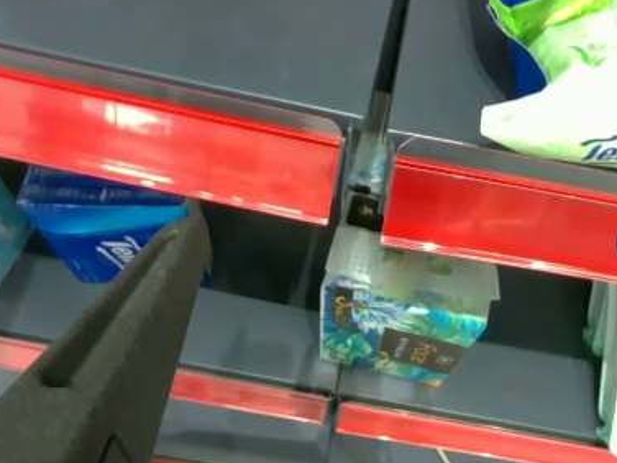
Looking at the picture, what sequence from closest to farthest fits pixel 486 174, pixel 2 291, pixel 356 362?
pixel 486 174
pixel 356 362
pixel 2 291

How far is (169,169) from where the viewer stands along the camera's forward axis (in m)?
0.242

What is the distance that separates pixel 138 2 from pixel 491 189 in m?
0.179

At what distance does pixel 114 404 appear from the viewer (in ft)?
0.271

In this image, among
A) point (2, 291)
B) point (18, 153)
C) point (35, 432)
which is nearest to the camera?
point (35, 432)

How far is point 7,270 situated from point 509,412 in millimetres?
590

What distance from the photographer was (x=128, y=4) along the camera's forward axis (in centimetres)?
25.5

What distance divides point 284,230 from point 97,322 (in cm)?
58.3

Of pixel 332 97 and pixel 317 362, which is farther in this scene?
pixel 317 362

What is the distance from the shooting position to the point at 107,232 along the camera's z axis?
21.72 inches

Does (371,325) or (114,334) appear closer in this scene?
(114,334)

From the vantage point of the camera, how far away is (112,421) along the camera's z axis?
8.2 centimetres

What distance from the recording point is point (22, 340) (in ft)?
2.053

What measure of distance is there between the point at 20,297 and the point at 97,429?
640 mm

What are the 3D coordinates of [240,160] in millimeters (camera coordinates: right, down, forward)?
(-28, -30, 234)

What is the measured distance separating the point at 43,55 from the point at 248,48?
8.4cm

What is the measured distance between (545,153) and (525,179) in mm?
20

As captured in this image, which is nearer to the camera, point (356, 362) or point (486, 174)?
point (486, 174)

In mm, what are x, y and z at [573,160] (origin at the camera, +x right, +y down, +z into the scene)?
(103, -28, 199)

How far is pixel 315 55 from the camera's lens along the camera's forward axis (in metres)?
0.245

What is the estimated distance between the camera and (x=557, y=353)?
1.934 feet

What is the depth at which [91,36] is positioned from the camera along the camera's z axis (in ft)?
0.801

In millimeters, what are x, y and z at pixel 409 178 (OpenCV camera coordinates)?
(43, -22, 221)
